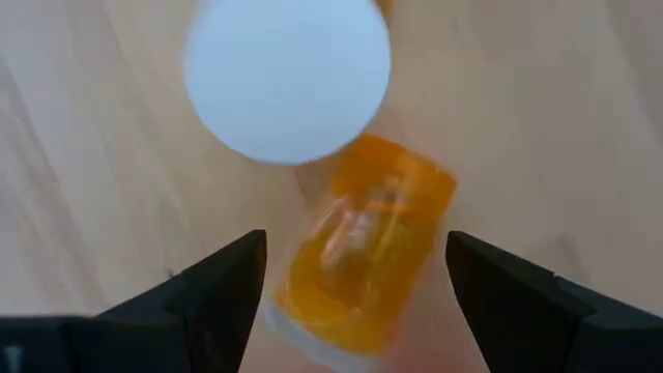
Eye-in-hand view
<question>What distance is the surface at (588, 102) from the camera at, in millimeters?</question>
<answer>approximately 134 mm</answer>
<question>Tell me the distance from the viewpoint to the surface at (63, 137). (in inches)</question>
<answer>approximately 5.6 in</answer>
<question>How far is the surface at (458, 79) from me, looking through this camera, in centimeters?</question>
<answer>approximately 13.6 cm</answer>
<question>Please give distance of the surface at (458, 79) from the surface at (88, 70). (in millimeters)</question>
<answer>approximately 155 mm</answer>
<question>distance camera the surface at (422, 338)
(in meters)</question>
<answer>approximately 0.137 m</answer>
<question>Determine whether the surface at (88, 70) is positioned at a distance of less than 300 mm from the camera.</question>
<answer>yes</answer>
